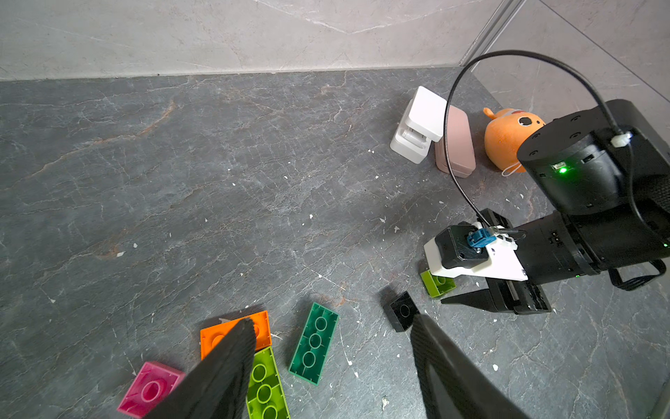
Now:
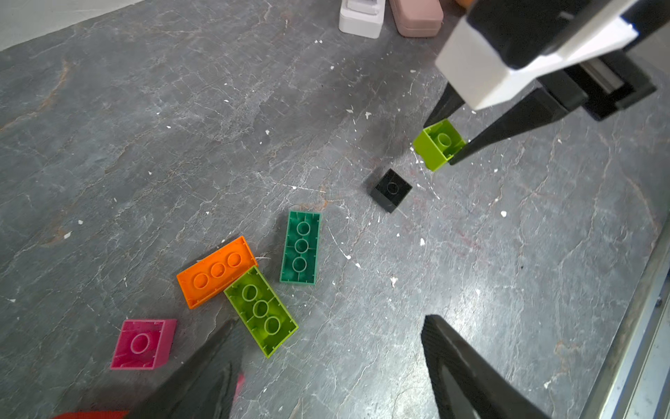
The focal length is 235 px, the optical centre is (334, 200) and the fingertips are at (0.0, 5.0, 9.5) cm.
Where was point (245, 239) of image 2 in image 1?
[267, 313]
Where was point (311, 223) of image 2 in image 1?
[328, 320]
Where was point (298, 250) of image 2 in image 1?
[311, 344]
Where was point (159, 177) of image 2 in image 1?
[212, 226]
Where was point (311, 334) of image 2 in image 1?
out of view
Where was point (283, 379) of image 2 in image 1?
out of view
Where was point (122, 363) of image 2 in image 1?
[129, 406]
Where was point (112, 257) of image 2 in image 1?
[149, 289]
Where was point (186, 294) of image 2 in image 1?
[202, 351]
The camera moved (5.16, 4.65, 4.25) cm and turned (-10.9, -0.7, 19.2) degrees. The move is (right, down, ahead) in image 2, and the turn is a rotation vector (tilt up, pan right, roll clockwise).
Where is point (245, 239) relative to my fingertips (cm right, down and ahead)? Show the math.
Match in image 1: (267, 313)
Lens distortion: small
Without the rotation = (267, 313) rotated by (10.9, 0.7, -19.2) degrees = (306, 276)
Shift in x = 306 − 245 = 61 px
Pixels from centre = 306 − 334 = -28 px
Depth = (focal length × move right − pixels from centre × move ahead) / shift = (235 × 5.16 − (-28) × 4.25) / 61 = (1212.6 − (-119)) / 61 = 1331.6 / 61 = 21.8 cm
Right of the camera ≈ -8.3 cm
Down from the camera ≈ 3.3 cm
From the fingertips = (right, down, depth) − fingertips = (-8.3, 3.3, 21.8) − (0.0, 5.0, 9.5) = (-8.3, -1.7, 12.3) cm
Between the fingers? no
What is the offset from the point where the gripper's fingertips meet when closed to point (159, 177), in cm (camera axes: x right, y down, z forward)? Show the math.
Match in image 1: (212, 226)
Lens distortion: small
Without the rotation = (212, 226) rotated by (10.9, 0.7, -19.2) degrees = (225, 219)
Shift in x = 225 − 159 = 66 px
Pixels from centre = 225 − 334 = -109 px
Depth = (focal length × move right − pixels from centre × move ahead) / shift = (235 × 5.16 − (-109) × 4.25) / 66 = (1212.6 − (-463.25)) / 66 = 1675.85 / 66 = 25.4 cm
Right of the camera = (x − centre x) × depth / focal length = (159 − 334) × 25.4 / 235 = -18.9 cm
Down from the camera = (y − centre y) × depth / focal length = (177 − 200) × 25.4 / 235 = -2.5 cm
From the fingertips = (right, down, depth) − fingertips = (-18.9, -2.5, 25.4) − (0.0, 5.0, 9.5) = (-18.9, -7.5, 15.9) cm
Between the fingers? no
